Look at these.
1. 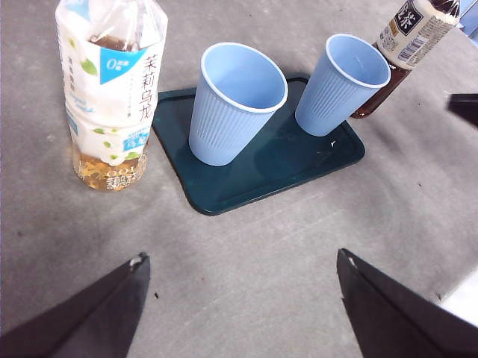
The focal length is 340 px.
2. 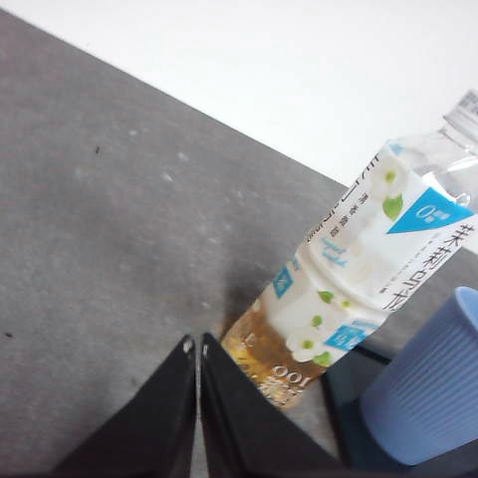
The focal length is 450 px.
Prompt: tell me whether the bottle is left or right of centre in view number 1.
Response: Right.

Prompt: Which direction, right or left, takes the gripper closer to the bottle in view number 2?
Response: Right.

